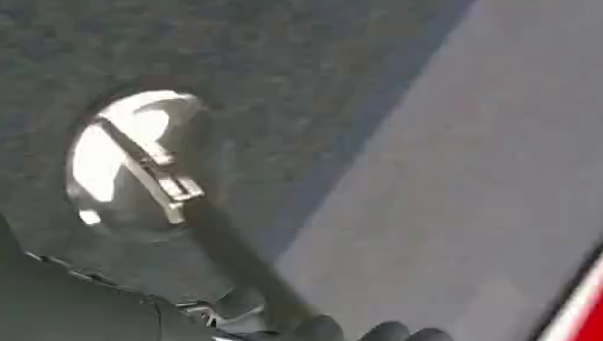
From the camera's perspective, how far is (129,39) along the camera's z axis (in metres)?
0.810

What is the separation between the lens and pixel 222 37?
89.4 centimetres

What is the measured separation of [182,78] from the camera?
34.47 inches

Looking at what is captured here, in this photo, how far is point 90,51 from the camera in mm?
785

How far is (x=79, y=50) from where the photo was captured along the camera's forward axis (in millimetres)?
776

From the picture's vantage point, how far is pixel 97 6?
2.521 feet

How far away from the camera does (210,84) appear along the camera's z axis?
90.9cm

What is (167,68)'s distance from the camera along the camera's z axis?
857 mm

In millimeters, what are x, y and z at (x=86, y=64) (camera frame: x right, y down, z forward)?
(-320, -157, 788)

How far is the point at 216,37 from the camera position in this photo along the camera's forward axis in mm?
887
